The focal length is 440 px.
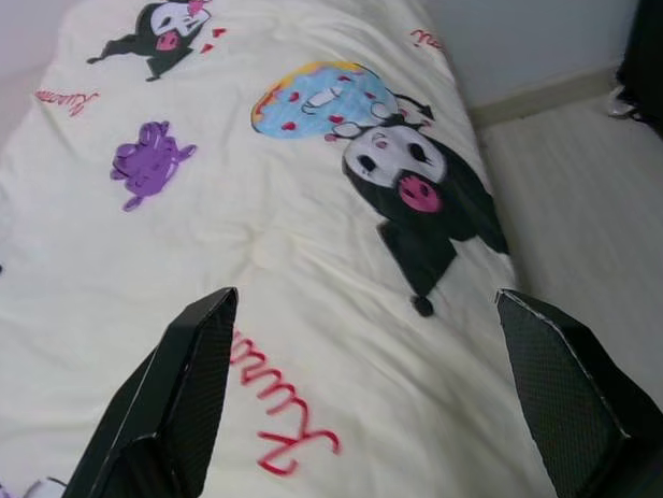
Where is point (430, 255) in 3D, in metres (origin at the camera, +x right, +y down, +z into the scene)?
(0.075, 0.005, 0.328)

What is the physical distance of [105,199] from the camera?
0.44m

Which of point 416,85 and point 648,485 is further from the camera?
point 416,85

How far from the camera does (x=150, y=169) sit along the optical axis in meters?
0.44

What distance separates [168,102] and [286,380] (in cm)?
41.4

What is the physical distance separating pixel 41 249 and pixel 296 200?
260mm

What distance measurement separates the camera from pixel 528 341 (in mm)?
96

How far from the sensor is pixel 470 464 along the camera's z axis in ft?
0.81

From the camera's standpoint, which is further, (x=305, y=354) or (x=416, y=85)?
(x=416, y=85)

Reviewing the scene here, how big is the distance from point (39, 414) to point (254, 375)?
18.6 centimetres

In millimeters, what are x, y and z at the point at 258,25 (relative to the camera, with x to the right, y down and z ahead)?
(-102, -313, 604)

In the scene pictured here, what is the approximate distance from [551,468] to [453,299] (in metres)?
0.23

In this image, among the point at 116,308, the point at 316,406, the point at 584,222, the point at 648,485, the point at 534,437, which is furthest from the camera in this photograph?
the point at 584,222

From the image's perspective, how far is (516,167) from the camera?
1.00 m

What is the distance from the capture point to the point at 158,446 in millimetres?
67

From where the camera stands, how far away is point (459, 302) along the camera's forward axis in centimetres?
31.1

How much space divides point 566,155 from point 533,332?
1.03 metres

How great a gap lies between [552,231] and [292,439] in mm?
798

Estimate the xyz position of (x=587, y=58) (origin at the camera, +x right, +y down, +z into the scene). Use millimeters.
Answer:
(512, -381, 860)

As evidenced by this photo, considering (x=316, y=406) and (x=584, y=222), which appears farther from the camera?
(x=584, y=222)

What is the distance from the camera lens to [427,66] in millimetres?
516

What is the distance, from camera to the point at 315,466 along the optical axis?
9.22 inches

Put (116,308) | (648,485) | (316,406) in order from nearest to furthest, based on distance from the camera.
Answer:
1. (648,485)
2. (316,406)
3. (116,308)
